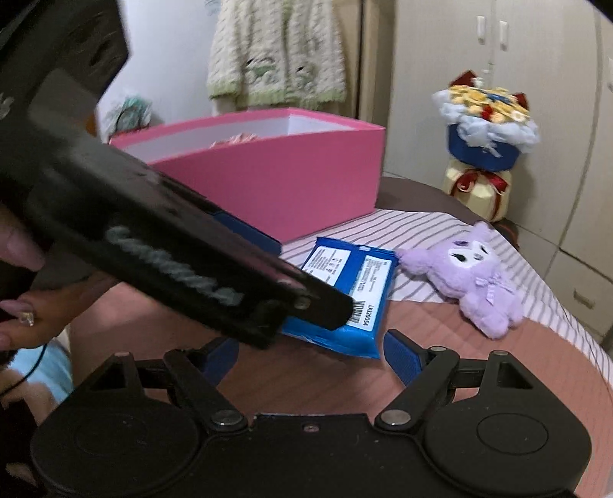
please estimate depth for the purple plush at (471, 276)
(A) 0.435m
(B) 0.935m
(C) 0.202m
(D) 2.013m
C
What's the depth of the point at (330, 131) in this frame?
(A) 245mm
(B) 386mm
A
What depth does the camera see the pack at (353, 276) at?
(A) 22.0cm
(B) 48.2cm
A
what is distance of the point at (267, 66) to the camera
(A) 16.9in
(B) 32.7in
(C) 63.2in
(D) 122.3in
B
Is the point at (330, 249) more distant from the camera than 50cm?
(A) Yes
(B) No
B
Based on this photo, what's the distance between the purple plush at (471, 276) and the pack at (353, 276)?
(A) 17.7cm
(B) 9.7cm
B
